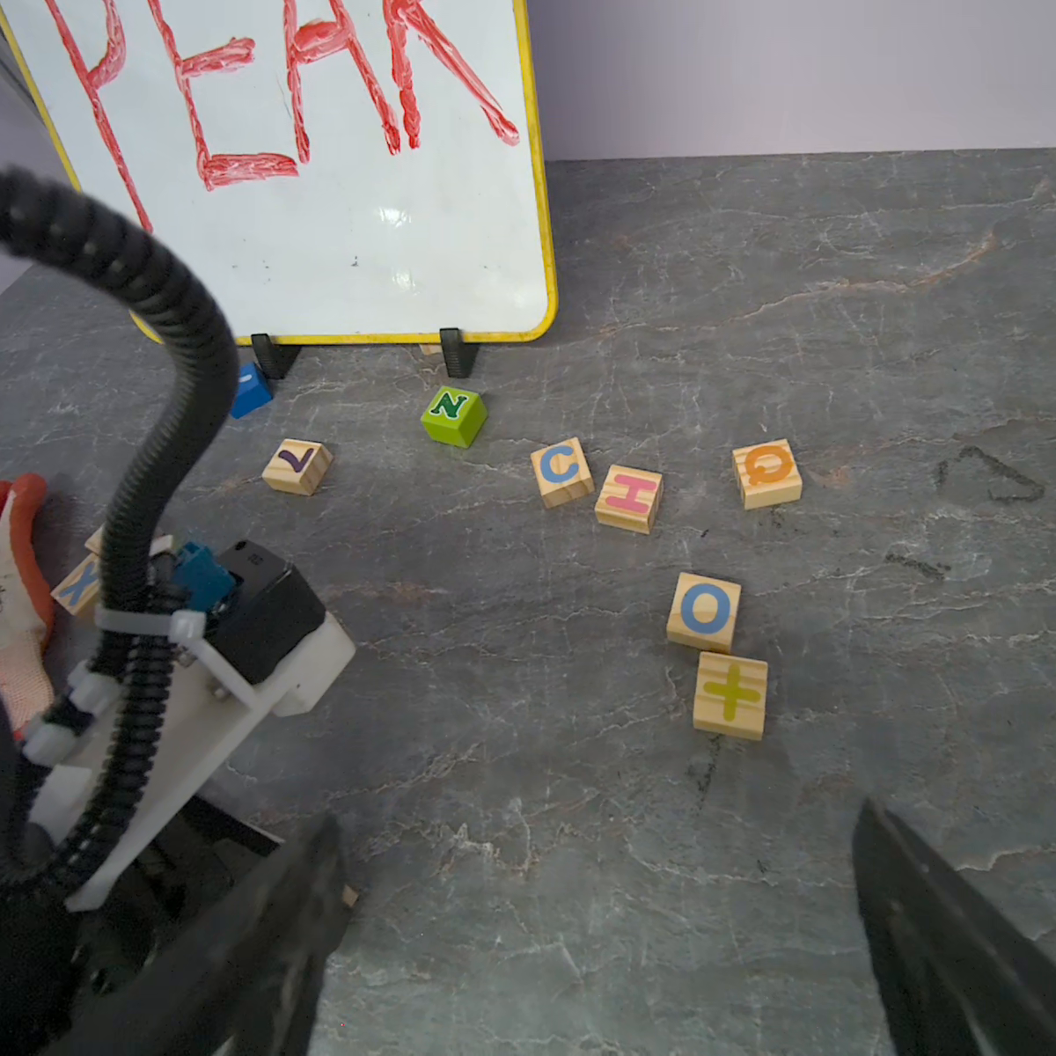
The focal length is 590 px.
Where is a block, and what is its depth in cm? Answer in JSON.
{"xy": [729, 709], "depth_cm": 25.4}
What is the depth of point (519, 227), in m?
0.357
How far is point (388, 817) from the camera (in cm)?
26.7
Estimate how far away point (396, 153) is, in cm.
35.0
